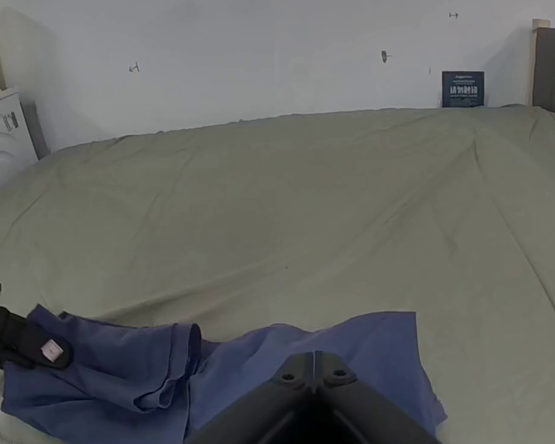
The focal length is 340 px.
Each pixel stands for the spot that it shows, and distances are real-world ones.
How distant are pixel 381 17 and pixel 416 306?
42.68 inches

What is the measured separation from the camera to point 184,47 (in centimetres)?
117.1

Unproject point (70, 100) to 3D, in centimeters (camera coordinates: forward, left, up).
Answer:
(133.3, 96.7, 54.4)

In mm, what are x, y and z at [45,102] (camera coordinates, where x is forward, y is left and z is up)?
(1349, 1134, 559)

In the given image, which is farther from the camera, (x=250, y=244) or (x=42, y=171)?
(x=42, y=171)

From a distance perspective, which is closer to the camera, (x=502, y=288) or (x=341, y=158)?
(x=502, y=288)

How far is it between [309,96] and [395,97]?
0.327m

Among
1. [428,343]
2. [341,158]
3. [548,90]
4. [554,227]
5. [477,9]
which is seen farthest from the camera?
[477,9]

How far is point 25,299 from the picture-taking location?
44.7cm

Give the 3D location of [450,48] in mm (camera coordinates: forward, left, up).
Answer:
(1035, -626, 640)

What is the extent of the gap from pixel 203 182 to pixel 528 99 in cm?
127.3

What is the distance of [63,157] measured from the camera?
1.156 meters

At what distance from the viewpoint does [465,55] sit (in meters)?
1.036

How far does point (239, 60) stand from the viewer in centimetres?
117.6

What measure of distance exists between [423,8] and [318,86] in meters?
0.494

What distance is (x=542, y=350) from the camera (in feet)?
0.829

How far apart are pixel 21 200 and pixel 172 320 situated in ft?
2.571

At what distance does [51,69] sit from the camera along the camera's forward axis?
1.264m

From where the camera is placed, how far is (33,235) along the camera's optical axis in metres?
0.626

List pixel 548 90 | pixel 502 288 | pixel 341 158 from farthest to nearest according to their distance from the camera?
1. pixel 548 90
2. pixel 341 158
3. pixel 502 288

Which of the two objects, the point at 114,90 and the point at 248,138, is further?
the point at 114,90

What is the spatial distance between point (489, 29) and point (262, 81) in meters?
0.893

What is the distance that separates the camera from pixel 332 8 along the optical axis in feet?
3.392
